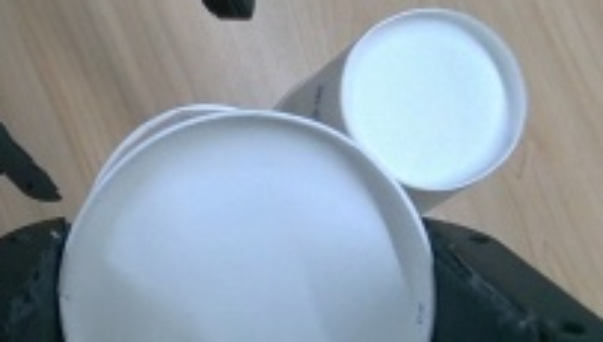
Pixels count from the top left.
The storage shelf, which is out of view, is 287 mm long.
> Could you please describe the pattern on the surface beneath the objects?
The surface has a light wood-grain pattern with fine streaks.
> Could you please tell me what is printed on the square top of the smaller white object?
Its top is actually round, and looks plain.
> Tell me the distance from the viewpoint to the point at (245, 298). Measure in cm. Format: JSON
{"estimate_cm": 9.1}
> What is the Euclidean distance between the surface at (402, 72) and the surface at (46, 185), in cm? Format: JSON
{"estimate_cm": 11.8}
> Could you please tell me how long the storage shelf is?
It is 287 mm long.
> what depth is the surface at (170, 319) at
Measure in cm. Format: JSON
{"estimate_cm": 8.8}
> Could you estimate how far the surface at (224, 236) is from the camera, in cm? Format: JSON
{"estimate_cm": 9.1}
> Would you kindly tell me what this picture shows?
Two white, round-topped objects, one much larger than the other, are seen from above on a light wooden surface, with dark gripper parts at the edges of the view.
